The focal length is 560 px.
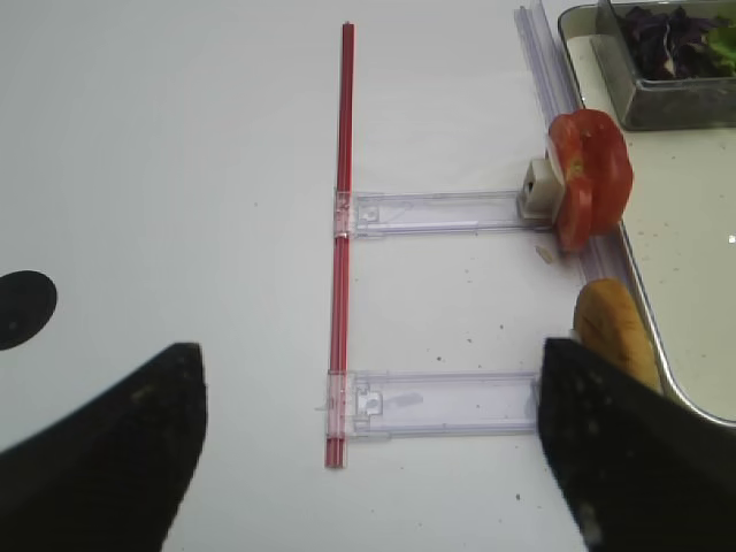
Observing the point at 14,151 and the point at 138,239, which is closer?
the point at 138,239

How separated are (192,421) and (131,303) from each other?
0.289 metres

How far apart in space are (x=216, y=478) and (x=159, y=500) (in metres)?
0.233

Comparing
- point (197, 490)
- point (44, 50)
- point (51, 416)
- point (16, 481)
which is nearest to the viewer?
point (16, 481)

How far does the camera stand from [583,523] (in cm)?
10.4

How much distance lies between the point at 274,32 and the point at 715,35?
0.371 meters

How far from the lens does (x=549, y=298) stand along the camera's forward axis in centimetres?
36.4

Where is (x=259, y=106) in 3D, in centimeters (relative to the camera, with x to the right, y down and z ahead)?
(-9.3, -12.1, 47.7)

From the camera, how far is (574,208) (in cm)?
33.8

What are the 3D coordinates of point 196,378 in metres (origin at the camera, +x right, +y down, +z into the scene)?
(-0.036, 0.027, 0.117)

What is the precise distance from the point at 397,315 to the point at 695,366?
0.177 meters

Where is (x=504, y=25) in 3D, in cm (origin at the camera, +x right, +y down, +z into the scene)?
(12.3, -20.4, 51.7)

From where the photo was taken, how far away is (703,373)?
330 mm

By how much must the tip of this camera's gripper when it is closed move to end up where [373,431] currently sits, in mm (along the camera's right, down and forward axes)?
(1, 76, 202)

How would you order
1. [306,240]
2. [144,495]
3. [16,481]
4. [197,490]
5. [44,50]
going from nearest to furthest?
[16,481], [144,495], [197,490], [306,240], [44,50]

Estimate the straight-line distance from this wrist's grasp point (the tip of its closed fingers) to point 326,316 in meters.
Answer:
0.246

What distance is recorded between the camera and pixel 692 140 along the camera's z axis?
0.429 m

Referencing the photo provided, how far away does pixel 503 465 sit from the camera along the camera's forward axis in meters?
0.310

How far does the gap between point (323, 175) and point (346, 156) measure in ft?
0.081

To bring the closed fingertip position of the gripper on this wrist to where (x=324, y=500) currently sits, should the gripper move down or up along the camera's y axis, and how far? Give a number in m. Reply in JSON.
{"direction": "down", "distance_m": 0.107}

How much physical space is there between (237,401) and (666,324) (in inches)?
10.43

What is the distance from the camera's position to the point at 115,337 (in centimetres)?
36.5

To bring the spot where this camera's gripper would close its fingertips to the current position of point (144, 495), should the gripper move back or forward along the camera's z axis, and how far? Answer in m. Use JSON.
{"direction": "back", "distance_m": 0.026}

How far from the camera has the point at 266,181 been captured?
16.97 inches

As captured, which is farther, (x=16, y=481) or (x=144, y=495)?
(x=144, y=495)

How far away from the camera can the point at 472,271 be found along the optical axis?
14.90 inches
